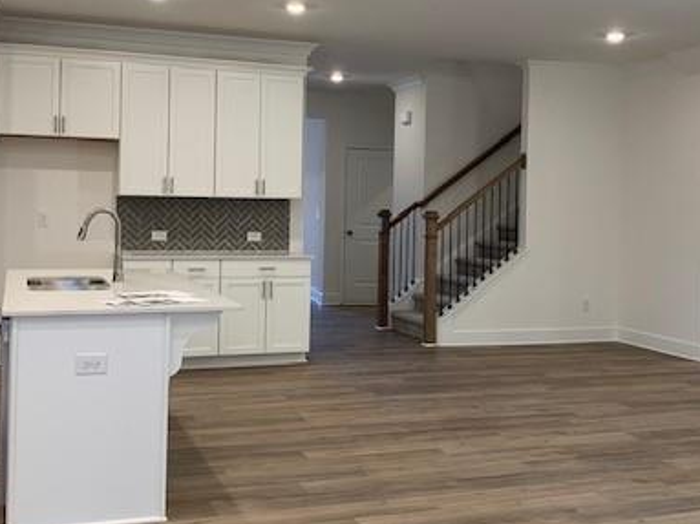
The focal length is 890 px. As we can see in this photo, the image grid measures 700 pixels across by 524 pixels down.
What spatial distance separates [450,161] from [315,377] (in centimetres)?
346

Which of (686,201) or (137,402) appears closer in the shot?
(137,402)

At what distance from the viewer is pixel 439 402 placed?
5.96m

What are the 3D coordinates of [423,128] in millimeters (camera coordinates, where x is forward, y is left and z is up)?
(9269, -761, 1392)

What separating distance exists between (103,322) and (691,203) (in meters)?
5.88

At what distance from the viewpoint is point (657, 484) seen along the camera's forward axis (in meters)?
4.32

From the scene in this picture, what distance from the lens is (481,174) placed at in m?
9.41

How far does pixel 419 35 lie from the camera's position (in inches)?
284

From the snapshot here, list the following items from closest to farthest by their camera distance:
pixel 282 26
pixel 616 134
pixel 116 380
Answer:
pixel 116 380
pixel 282 26
pixel 616 134

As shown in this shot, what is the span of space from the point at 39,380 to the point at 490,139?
677 centimetres

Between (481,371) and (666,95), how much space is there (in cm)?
315

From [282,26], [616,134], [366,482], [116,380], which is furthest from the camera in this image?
[616,134]

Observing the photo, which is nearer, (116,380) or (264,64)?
(116,380)

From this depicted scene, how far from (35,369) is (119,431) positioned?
1.36 ft

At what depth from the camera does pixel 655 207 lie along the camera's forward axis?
827cm

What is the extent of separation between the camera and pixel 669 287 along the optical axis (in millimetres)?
8134

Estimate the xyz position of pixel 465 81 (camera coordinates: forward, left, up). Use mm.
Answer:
(9287, -1204, 1894)

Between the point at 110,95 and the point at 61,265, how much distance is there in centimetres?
138

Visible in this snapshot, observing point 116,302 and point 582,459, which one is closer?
point 116,302

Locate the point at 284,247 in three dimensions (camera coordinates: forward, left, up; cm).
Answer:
(769, 57, 13)

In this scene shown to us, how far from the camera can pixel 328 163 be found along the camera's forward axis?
11.2 m

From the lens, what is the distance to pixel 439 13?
633 centimetres

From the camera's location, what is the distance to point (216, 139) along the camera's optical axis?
708 centimetres
